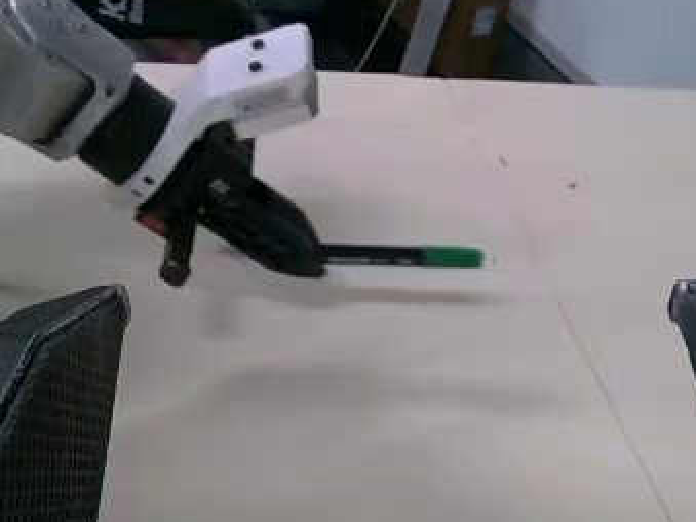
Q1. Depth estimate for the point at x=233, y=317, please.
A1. Roughly 45.3 cm

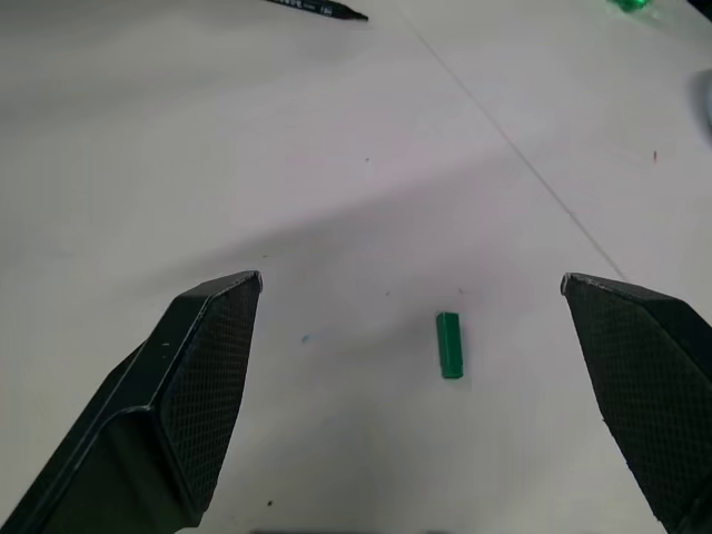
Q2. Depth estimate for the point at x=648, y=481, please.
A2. Roughly 7.2 cm

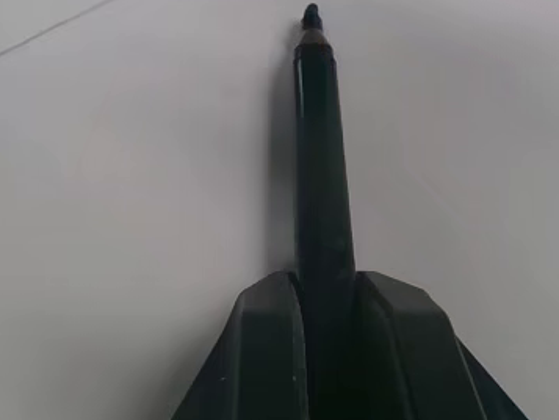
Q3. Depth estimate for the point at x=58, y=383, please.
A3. Roughly 9.1 cm

